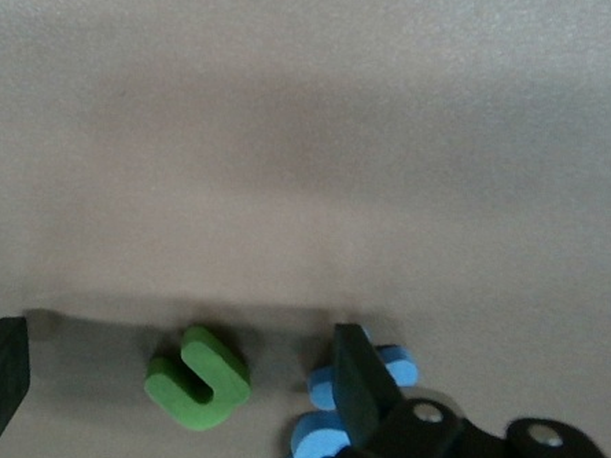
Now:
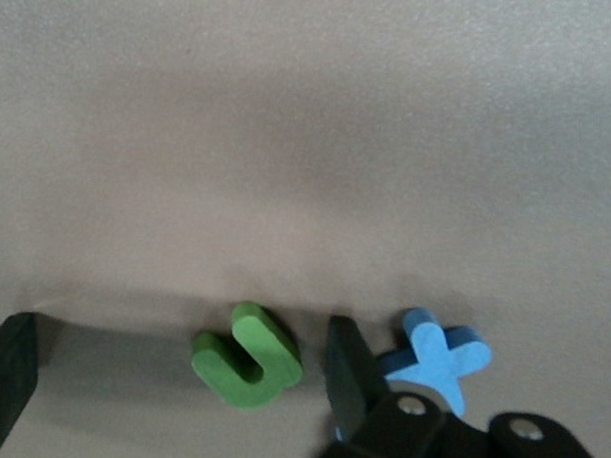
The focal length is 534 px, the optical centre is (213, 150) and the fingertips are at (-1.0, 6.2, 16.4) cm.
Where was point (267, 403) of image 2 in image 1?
[219, 422]
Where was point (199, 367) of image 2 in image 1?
[151, 391]
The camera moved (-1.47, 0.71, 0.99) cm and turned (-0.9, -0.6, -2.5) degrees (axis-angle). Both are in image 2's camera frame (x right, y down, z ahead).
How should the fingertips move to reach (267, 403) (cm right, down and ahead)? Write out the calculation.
Same point in image 1: (219, 422)
Lens distortion: small
With the camera's turn undone = (219, 422) rotated by (0.9, 0.6, 2.5) degrees = (213, 412)
Shift in x = 213 - 267 = -54 px
Pixels from centre = 213 - 213 = 0 px
Depth = (focal length · move right - pixels from centre · move ahead) / shift = (534 · (-1.47) - 0 · 0.99) / (-54) = (-784.98 - 0) / (-54) = -784.98 / (-54) = 14.5 cm
Right of the camera = (x - centre x) · depth / focal length = (267 - 213) · 14.5 / 534 = 1.5 cm
Down from the camera = (y - centre y) · depth / focal length = (403 - 150) · 14.5 / 534 = 6.9 cm
From the fingertips = (right, down, depth) - fingertips = (1.5, 6.9, 14.5) - (-1.0, 6.2, 16.4) = (2.5, 0.7, -1.9) cm
Between the fingers? maybe
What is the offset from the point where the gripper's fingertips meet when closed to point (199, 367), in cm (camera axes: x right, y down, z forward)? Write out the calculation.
Same point in image 1: (151, 391)
Lens distortion: small
With the camera's turn undone = (151, 391) rotated by (0.9, 0.6, 2.5) degrees = (147, 378)
Shift in x = 147 - 199 = -52 px
Pixels from centre = 147 - 213 = -66 px
Depth = (focal length · move right - pixels from centre · move ahead) / shift = (534 · (-1.47) - (-66) · 0.99) / (-52) = (-784.98 - (-65.34)) / (-52) = -719.64 / (-52) = 13.8 cm
Right of the camera = (x - centre x) · depth / focal length = (199 - 213) · 13.8 / 534 = -0.4 cm
Down from the camera = (y - centre y) · depth / focal length = (367 - 150) · 13.8 / 534 = 5.6 cm
From the fingertips = (right, down, depth) - fingertips = (-0.4, 5.6, 13.8) - (-1.0, 6.2, 16.4) = (0.6, -0.6, -2.6) cm
Between the fingers? maybe
